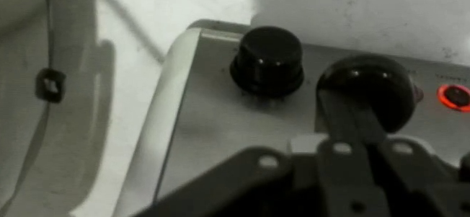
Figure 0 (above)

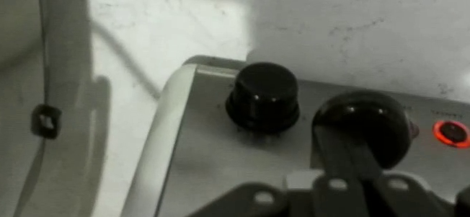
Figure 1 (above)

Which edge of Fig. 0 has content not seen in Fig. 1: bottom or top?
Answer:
bottom
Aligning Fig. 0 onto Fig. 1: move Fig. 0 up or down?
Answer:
down
